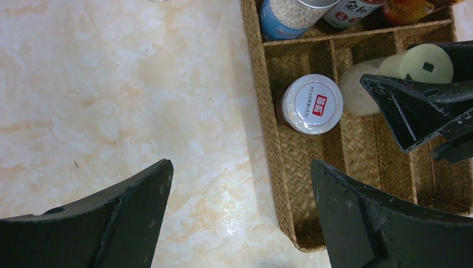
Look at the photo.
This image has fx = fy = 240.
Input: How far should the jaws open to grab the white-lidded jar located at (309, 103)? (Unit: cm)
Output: 6.4
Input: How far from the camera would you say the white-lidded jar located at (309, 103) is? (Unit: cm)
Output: 24.3
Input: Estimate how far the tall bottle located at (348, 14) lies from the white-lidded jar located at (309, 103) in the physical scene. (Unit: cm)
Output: 12.8
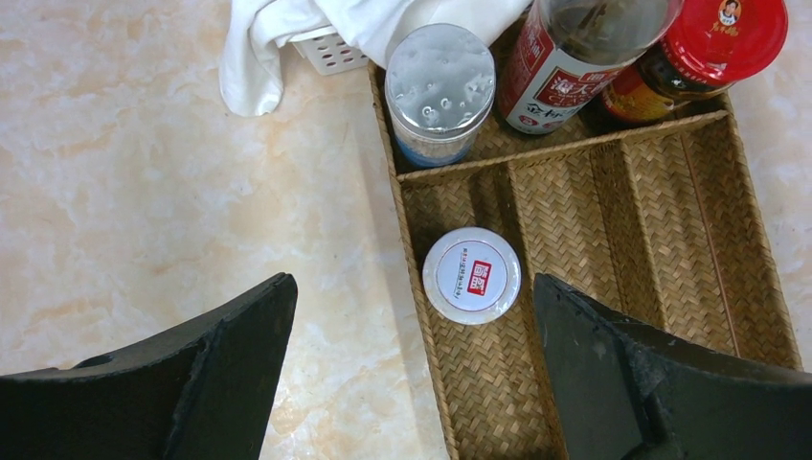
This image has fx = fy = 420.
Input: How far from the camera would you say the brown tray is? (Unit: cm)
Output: 32.0
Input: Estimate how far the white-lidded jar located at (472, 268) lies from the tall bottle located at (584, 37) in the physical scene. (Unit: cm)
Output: 14.0
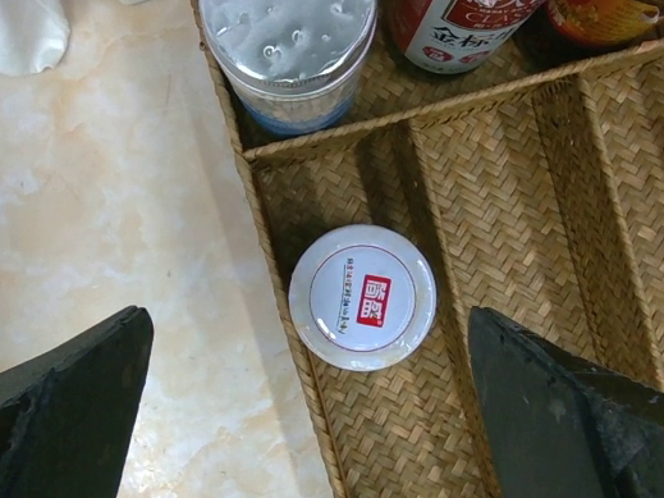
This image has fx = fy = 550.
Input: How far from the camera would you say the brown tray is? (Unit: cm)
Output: 29.0
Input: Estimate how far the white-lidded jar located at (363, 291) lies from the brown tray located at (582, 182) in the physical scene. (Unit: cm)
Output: 14.6
